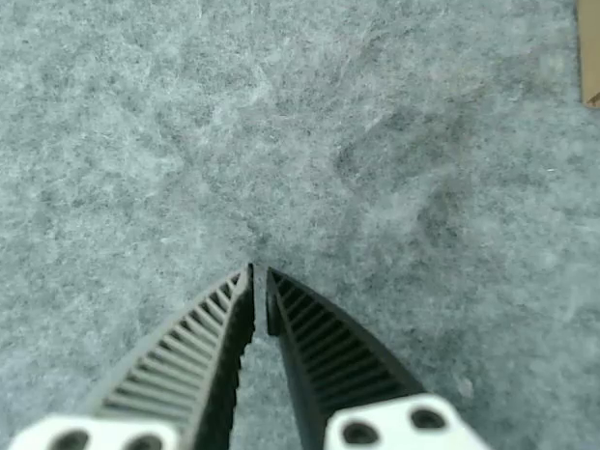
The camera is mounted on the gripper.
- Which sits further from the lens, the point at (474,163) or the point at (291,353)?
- The point at (474,163)
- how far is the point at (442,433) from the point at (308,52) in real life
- 132 millimeters
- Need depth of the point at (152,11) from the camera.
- 164 millimeters
